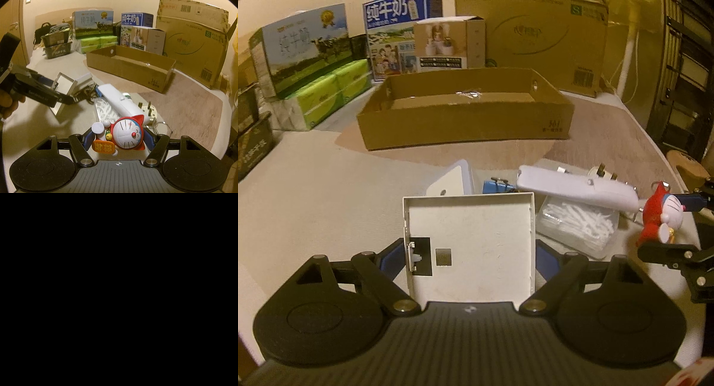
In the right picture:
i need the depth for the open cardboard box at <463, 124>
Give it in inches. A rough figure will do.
Around 12 inches.

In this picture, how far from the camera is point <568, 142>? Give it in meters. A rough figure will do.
It's 0.35 meters away.

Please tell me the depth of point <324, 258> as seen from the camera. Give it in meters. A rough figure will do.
Roughly 0.08 meters.

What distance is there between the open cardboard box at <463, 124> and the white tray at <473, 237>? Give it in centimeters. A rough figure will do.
Roughly 22 centimeters in a straight line.

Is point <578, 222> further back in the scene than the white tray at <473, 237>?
Yes

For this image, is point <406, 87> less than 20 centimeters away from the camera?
No

